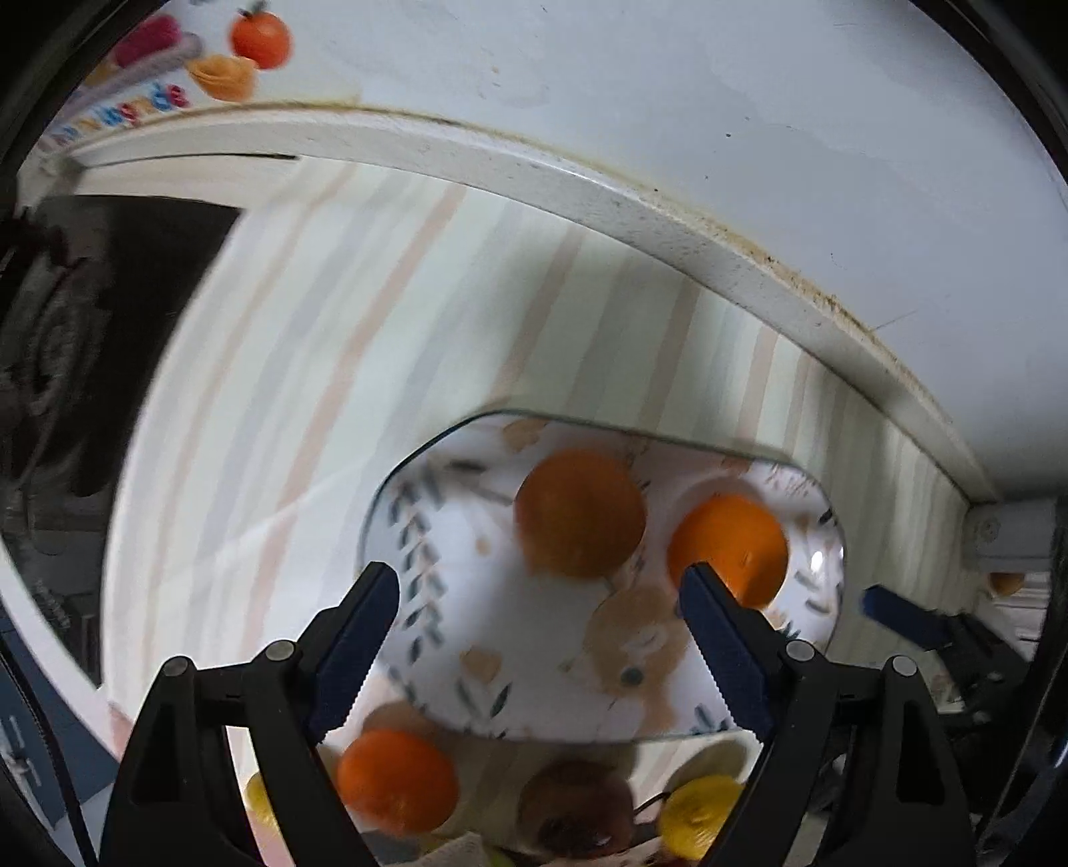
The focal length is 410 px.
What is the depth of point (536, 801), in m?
0.151
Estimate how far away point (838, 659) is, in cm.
22.5
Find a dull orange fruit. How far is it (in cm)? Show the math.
Position in the image: (580, 507)
Opposite edges: (514, 513), (645, 513)
Apparent size = 645 − 514 = 131 px
Real size ≈ 5.3 cm
Depth = focal length × real size ÷ apparent size = 410 × 5.3 ÷ 131 = 16.6 cm
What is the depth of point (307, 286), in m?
0.203
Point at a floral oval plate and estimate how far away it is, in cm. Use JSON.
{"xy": [494, 648], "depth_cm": 18.9}
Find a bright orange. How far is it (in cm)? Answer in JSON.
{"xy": [728, 531], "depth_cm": 16.6}
